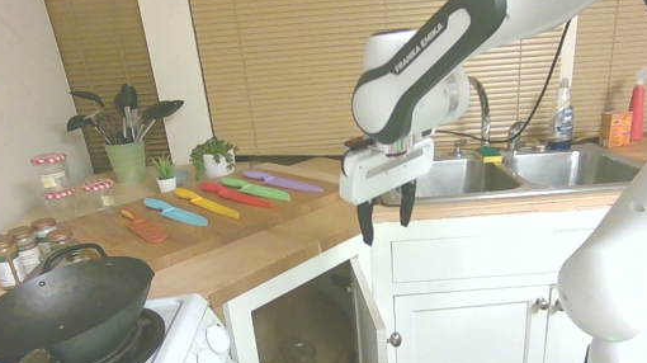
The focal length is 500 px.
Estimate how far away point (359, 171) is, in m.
0.80
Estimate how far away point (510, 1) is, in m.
0.53
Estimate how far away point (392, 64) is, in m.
0.63
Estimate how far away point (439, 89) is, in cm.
68.6
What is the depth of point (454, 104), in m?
0.71
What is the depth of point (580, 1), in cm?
51.9
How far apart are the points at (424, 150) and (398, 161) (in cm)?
6.2
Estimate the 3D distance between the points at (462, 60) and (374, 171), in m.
0.29
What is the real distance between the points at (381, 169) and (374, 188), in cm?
3.3
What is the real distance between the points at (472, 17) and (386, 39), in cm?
21.7
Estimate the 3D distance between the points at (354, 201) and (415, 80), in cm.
26.0
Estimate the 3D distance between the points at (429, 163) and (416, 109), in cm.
27.1
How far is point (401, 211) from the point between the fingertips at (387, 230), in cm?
4.6
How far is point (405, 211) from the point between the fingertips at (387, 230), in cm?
4.9
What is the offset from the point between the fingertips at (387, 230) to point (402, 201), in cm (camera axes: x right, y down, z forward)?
2.8, -5.4, -0.1
